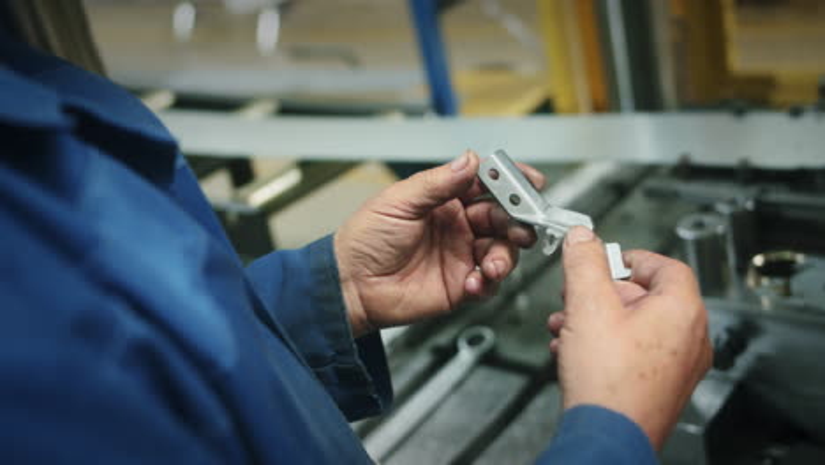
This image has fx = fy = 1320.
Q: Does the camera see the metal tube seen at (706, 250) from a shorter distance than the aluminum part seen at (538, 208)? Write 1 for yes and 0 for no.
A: 0
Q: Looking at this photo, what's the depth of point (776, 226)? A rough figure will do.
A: 124 centimeters
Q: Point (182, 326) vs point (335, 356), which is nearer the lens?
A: Point (182, 326)
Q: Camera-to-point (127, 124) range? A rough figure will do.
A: 76 centimeters
